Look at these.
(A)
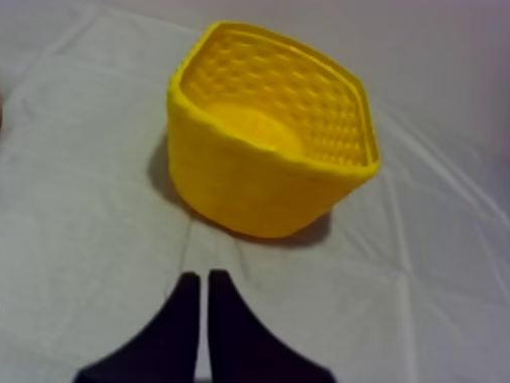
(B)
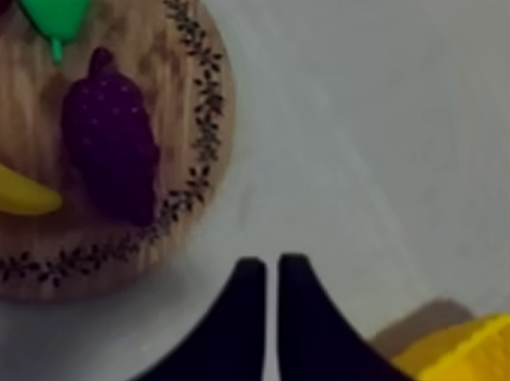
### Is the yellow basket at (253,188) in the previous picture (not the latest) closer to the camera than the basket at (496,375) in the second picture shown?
yes

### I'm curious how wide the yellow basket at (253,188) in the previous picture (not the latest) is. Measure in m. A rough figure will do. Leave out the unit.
0.16

